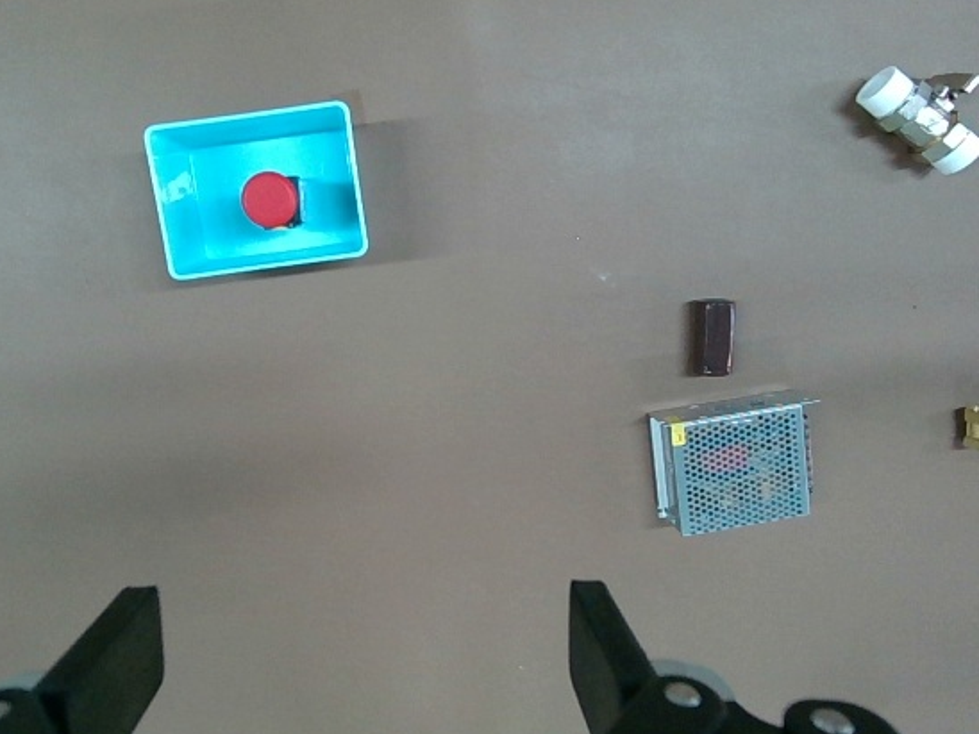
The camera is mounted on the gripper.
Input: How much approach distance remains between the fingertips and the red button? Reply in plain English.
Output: Along where the gripper points, the separation between its tips and the red button is 32.6 cm.
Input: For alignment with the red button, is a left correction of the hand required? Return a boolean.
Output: true
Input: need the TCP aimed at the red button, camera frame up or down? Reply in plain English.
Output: The gripper, to aim squarely at the red button, must move in the image up.
